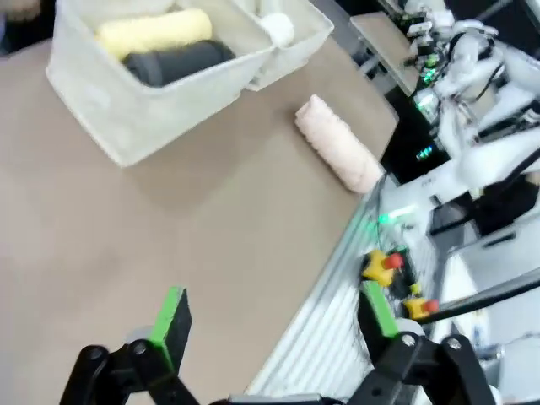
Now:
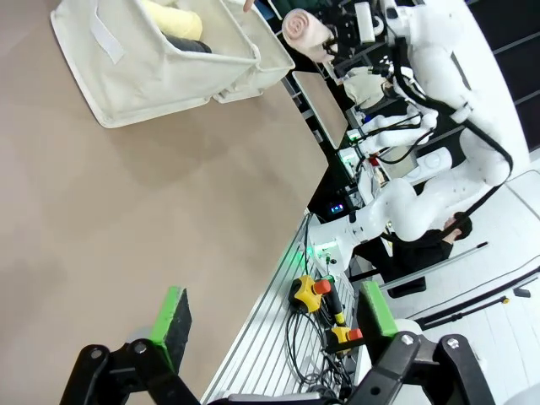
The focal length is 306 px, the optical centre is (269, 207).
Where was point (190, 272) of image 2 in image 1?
[225, 288]
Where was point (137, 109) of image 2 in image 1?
[148, 142]
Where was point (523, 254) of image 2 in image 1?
out of view
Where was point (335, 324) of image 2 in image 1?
[410, 295]
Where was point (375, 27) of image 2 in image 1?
out of view
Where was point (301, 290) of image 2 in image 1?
[369, 267]
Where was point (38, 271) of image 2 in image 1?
[80, 319]
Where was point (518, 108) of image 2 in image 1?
out of view
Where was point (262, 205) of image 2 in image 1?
[312, 194]
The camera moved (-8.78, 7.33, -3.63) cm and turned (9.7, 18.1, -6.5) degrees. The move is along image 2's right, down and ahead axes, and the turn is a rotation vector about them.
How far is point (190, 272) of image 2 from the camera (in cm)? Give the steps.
Same point in image 1: (225, 288)
Lens distortion: small
Without the rotation = (225, 288) rotated by (-9.7, -18.1, 6.5) degrees = (97, 347)
Shift in x = 97 - 190 = -93 px
Pixels from centre = 97 - 269 = -172 px
Depth = (focal length * move right - pixels from centre * move ahead) / shift = (306 * (-8.78) - (-172) * (-3.63)) / (-93) = (-2686.68 - 624.36) / (-93) = -3311.04 / (-93) = 35.6 cm
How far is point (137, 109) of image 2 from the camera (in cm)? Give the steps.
Same point in image 1: (148, 142)
Lens distortion: too large to triangulate
Depth by eye ~ 34.3 cm
